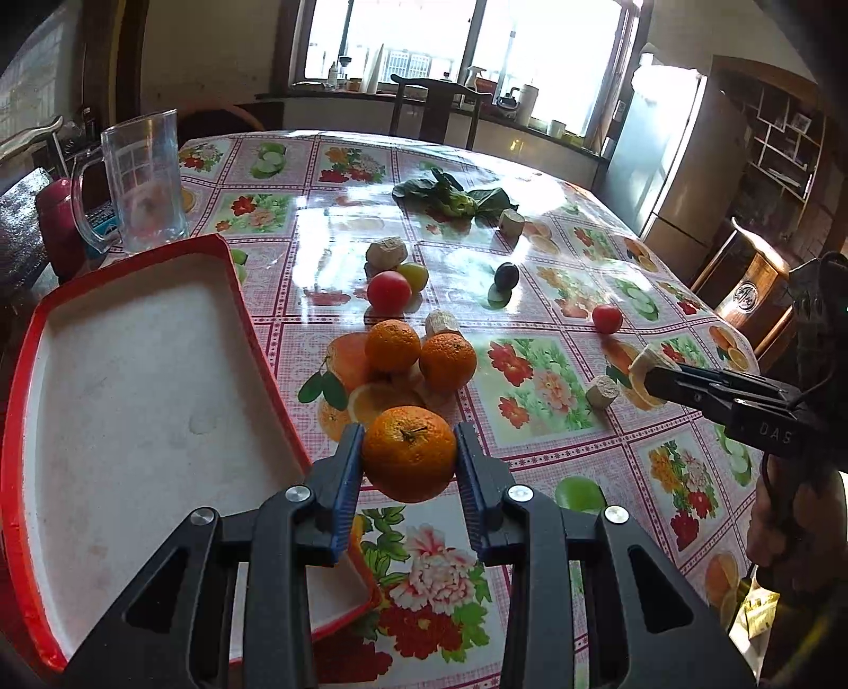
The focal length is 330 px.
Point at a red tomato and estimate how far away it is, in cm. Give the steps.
Pixel: (390, 290)
Endpoints: (373, 307), (404, 277)
Apparent size = sqrt((404 - 373)^2 + (307 - 277)^2) = 43 px
True size ≈ 3.2 cm
Depth = focal length * true size / apparent size = 330 * 3.2 / 43 = 24.6 cm
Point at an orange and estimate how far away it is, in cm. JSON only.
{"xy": [407, 445], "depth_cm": 10.1}
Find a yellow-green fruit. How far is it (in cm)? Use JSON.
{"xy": [416, 273], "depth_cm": 26.4}
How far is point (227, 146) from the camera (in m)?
0.365
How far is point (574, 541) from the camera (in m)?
0.062
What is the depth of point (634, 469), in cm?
18.7
